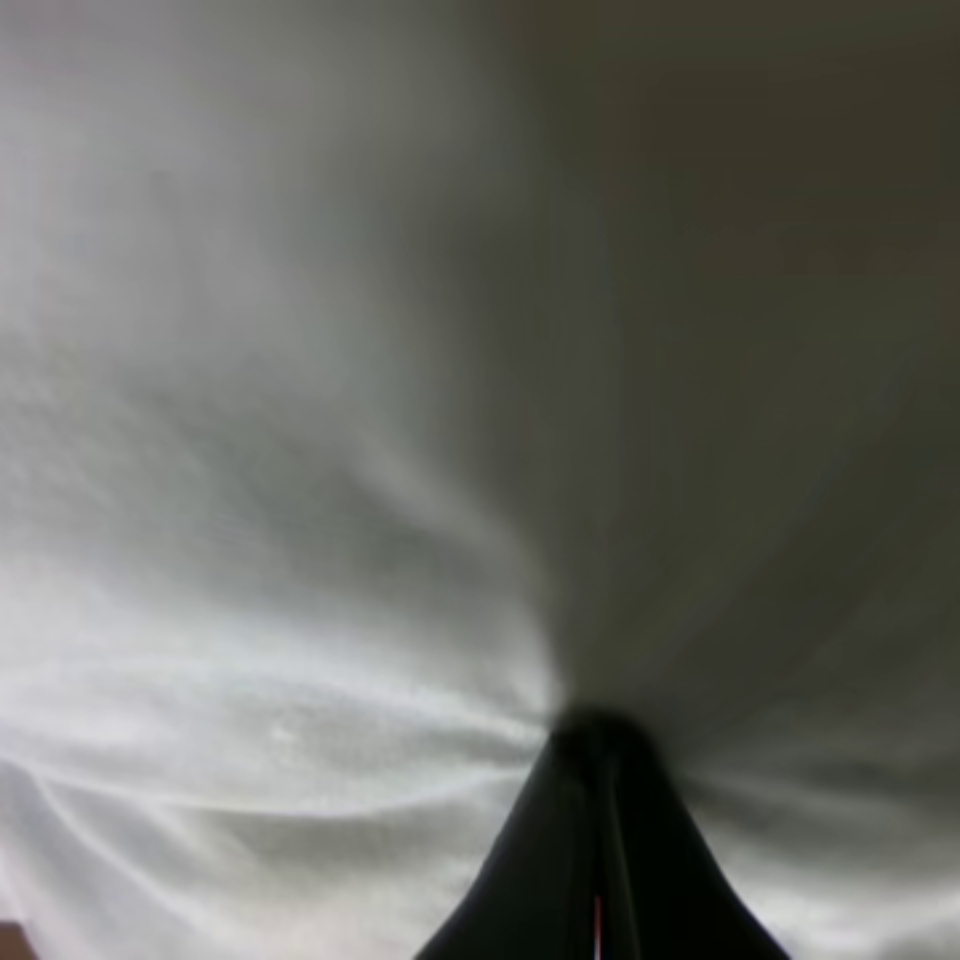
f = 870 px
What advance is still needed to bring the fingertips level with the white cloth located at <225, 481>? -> That'd be 0.021m.
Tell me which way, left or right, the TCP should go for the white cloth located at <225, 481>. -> Going by the photo, left.
